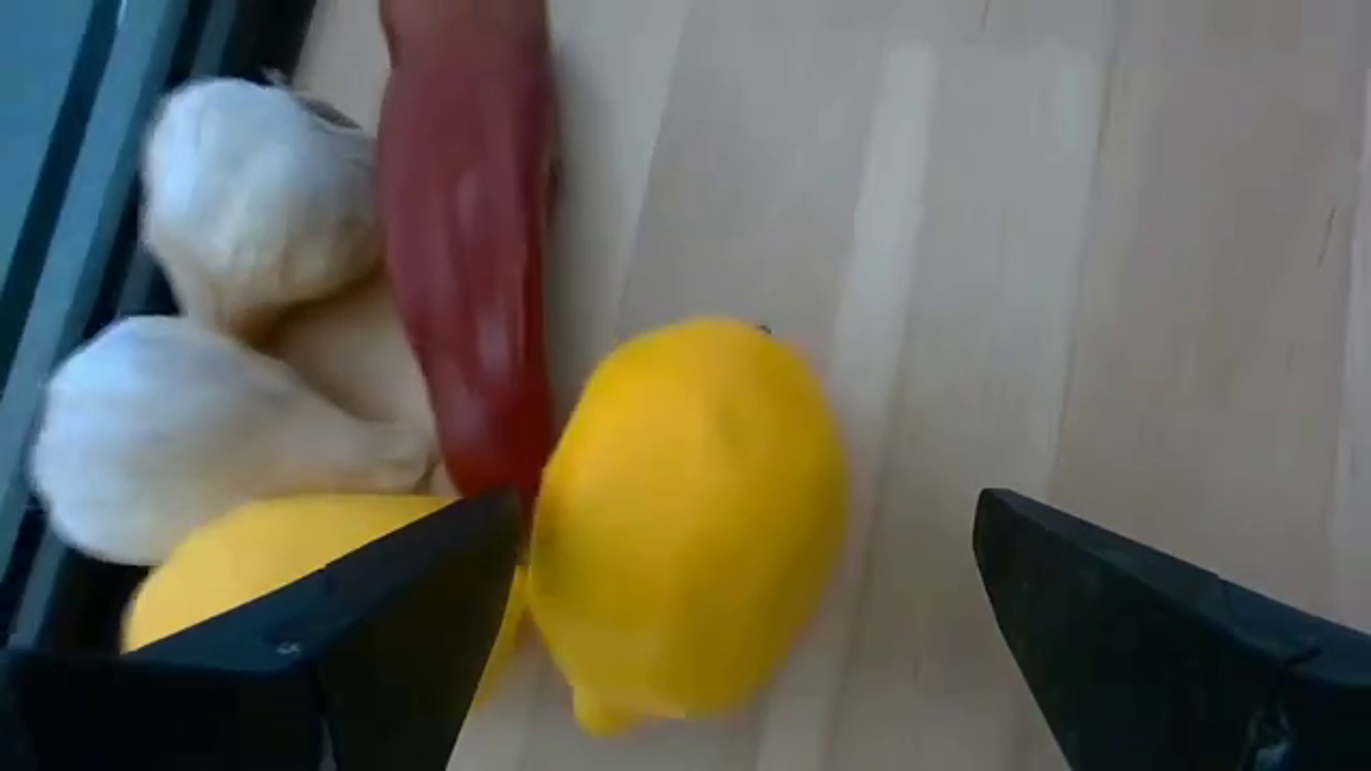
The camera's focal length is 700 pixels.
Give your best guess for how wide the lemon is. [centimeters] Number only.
4.7
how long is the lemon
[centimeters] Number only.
7.0
